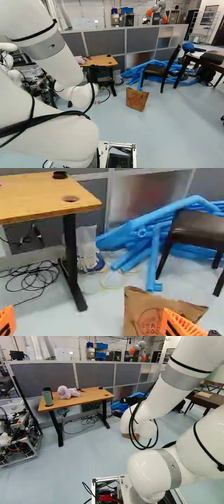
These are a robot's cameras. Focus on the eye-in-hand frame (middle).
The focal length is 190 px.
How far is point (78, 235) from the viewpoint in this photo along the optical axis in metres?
1.38

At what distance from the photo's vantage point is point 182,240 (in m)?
1.29

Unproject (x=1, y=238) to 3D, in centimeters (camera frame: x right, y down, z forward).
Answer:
(-80.2, -10.1, 128.3)

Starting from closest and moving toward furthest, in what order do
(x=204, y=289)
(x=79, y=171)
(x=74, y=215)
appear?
(x=74, y=215)
(x=79, y=171)
(x=204, y=289)

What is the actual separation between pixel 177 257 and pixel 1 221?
1549 millimetres

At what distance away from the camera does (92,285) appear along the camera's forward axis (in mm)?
1408

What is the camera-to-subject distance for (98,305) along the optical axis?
1247 mm

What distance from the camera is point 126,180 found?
1.57 m

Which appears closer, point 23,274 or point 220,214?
point 23,274

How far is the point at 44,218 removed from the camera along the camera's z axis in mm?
1376

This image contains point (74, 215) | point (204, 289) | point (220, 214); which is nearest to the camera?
point (74, 215)

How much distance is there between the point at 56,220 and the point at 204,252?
131.9 centimetres

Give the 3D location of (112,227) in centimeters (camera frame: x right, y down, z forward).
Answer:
(-0.2, -21.7, 175.6)

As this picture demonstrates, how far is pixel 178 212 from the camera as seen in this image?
153.3cm

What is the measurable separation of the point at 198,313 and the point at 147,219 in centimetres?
73.8

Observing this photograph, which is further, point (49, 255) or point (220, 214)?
point (220, 214)

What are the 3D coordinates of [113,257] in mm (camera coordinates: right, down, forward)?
(7, 59, 1711)

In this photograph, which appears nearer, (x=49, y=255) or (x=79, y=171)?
(x=79, y=171)

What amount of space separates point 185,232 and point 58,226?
0.92 m

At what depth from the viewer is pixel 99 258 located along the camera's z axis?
152.5cm

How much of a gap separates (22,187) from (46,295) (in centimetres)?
72.2

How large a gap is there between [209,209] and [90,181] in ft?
3.86

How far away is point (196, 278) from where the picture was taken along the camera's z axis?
5.218 feet
